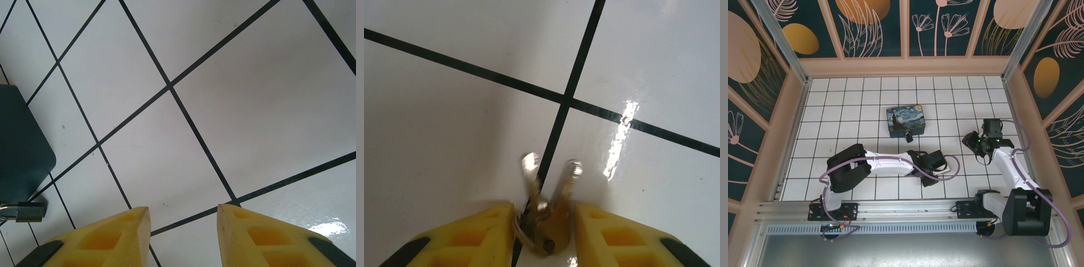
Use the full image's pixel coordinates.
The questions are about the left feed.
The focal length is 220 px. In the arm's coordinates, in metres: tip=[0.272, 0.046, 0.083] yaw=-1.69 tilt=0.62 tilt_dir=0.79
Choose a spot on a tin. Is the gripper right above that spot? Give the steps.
Tin: pixel (19, 142)
Going straight down, the gripper lands at: (232, 174)
Gap right in the picture: about -0.221 m
Gap up in the picture: about 0.018 m
Picture right, in the arm's axes = (cos(yaw), sin(yaw)) = (cos(-1.69), sin(-1.69)) = (-0.119, -0.993)
Picture up, in the arm's axes = (-sin(yaw), cos(yaw)) = (0.993, -0.119)
Move = gap right * picture right + gap up * picture up = -0.221 * (-0.119, -0.993) + 0.018 * (0.993, -0.119) = (0.044, 0.217) m
Goal = tip + move = (0.272, 0.046) + (0.044, 0.217) = (0.316, 0.263) m
Distance to move = sqrt(0.044^2 + 0.217^2) = 0.221 m
Lined up (within 0.02 m)? 0.221 >= 0.02, so no
